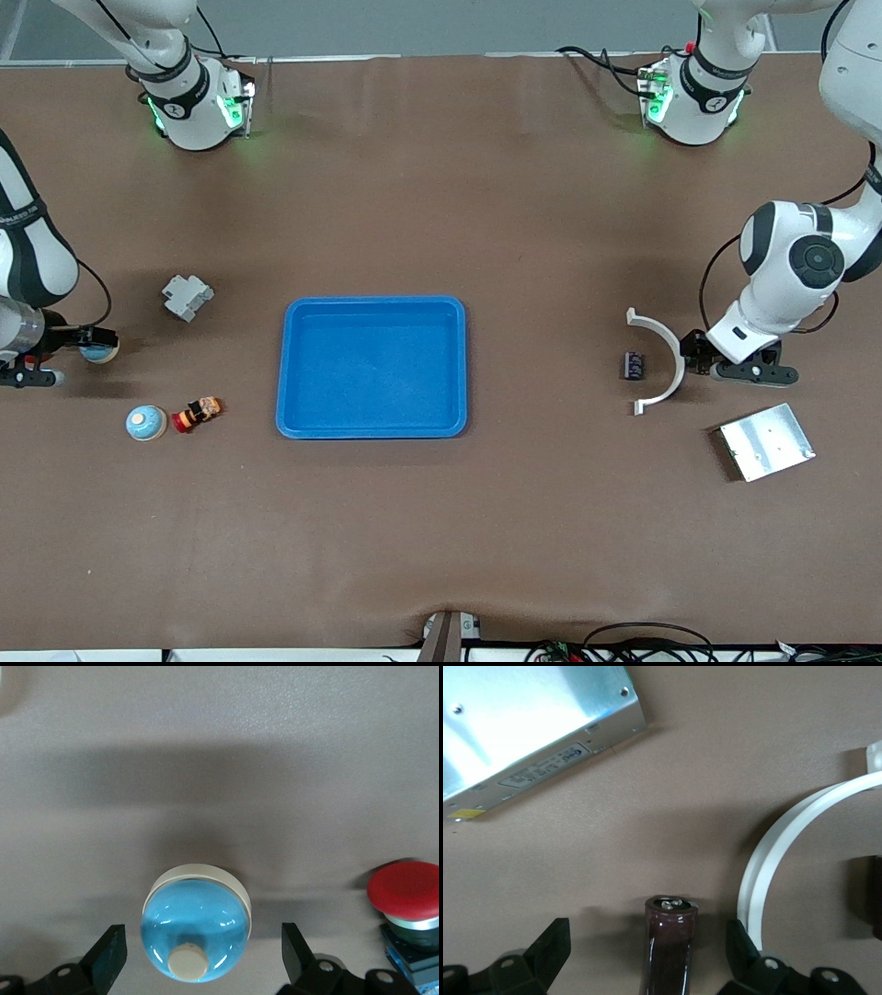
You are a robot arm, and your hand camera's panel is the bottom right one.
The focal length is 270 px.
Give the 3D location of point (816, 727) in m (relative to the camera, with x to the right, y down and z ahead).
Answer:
(0.090, -0.062, 0.156)

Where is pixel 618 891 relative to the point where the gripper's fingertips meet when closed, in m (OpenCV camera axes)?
(-0.019, -0.026, 0.001)

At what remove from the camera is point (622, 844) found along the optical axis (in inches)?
6.46

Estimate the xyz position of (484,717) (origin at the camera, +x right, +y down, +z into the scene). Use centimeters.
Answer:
(-8.5, -5.5, 12.5)

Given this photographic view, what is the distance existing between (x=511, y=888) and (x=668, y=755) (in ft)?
0.428

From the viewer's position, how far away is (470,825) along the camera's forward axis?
16.7 cm

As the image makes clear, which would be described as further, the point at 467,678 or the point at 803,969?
the point at 803,969

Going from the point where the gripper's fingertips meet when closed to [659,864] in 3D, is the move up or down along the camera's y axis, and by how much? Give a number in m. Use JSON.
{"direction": "up", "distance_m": 0.043}

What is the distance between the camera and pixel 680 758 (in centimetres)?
16.0

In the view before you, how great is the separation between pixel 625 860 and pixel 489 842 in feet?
0.289

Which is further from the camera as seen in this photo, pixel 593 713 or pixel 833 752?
pixel 833 752

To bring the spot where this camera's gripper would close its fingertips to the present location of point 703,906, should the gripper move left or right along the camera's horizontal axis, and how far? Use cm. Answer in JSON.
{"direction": "right", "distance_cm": 3.4}

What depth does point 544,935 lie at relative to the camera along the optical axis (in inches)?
5.04

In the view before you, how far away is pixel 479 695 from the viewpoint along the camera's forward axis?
0.124 m

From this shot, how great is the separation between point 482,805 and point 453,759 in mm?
33

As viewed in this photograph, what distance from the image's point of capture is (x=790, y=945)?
16.3cm

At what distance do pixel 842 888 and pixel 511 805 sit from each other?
211 millimetres

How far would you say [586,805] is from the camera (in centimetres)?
16.4

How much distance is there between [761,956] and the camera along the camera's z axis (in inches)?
4.38

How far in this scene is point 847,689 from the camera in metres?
0.154

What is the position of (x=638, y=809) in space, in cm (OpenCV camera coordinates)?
(-1.6, -1.4, 16.3)

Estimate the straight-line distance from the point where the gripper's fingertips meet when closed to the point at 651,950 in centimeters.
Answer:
2.3

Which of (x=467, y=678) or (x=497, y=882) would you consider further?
(x=497, y=882)

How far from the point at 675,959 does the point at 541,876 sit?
0.316 feet

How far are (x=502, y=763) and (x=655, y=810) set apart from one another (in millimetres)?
83
